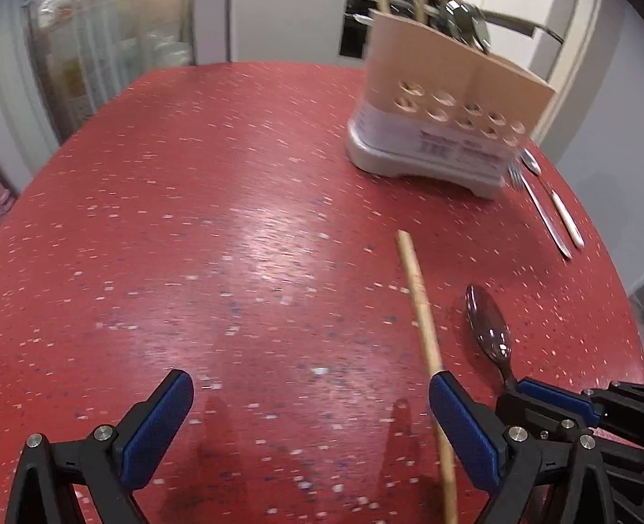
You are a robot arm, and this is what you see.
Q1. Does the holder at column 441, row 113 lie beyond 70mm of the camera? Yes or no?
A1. Yes.

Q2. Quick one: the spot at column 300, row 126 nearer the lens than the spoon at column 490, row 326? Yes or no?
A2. No.

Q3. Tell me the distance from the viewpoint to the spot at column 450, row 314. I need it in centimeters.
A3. 15.8cm.

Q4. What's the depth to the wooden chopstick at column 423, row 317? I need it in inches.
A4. 6.0in.

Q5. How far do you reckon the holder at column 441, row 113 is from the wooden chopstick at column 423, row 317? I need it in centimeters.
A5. 14.6cm.

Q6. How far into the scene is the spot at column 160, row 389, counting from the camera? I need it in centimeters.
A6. 8.1cm.

